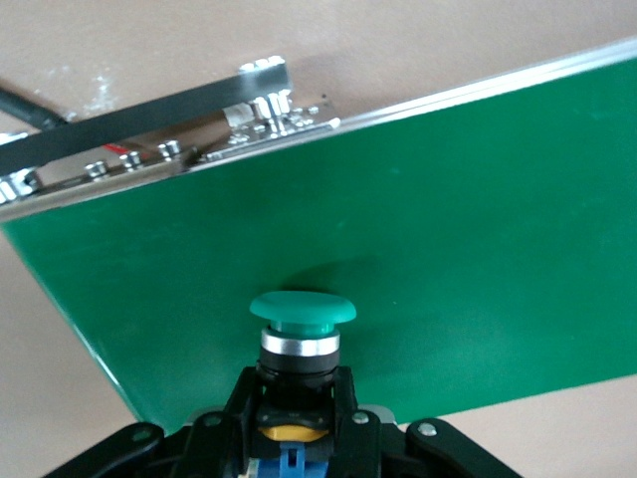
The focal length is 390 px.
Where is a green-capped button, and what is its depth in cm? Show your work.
Location: (304, 314)
Edge pixels: (255, 314), (355, 314)
Apparent size = 355 - 255 = 100 px
Real size: about 3.8 cm
Depth = focal length * real size / apparent size = 390 * 3.8 / 100 = 14.8 cm
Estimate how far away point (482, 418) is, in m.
0.30
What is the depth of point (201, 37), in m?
0.17
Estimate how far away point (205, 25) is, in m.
0.17
